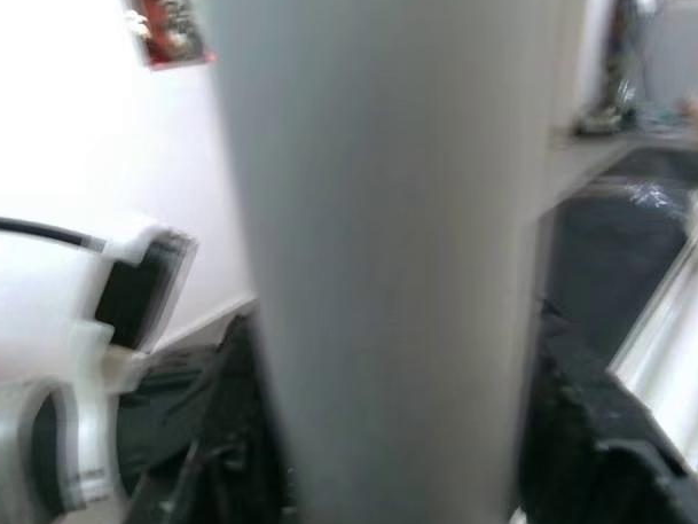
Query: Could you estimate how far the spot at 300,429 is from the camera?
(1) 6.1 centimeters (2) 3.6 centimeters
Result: (1)
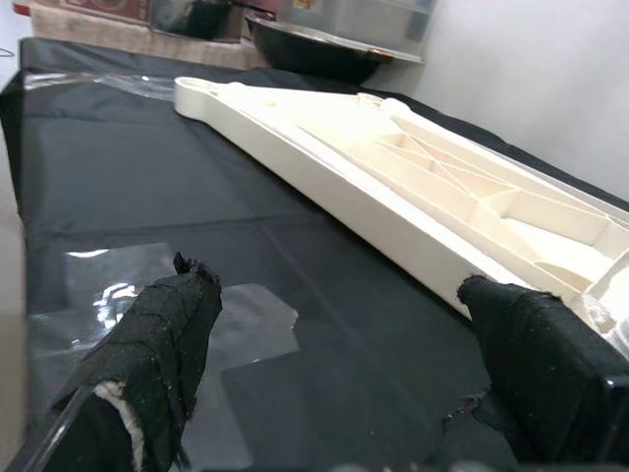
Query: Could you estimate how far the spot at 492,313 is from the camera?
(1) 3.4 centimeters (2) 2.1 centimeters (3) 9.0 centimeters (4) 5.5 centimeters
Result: (3)
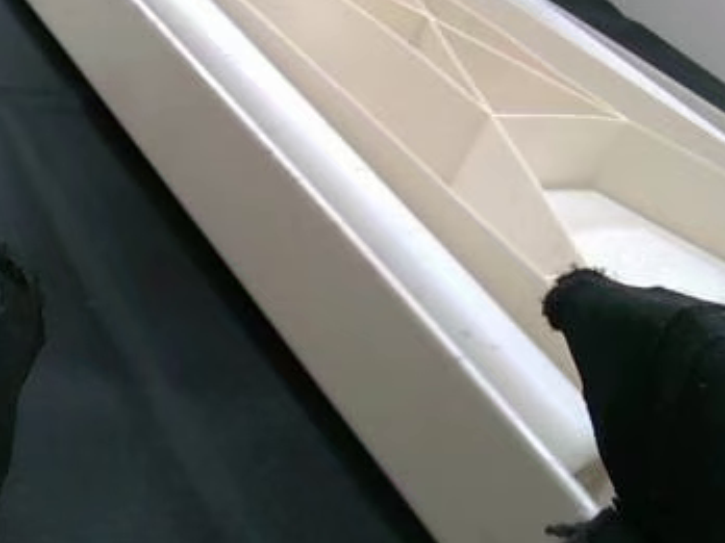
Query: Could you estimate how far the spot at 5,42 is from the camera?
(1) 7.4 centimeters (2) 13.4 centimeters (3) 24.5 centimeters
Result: (3)
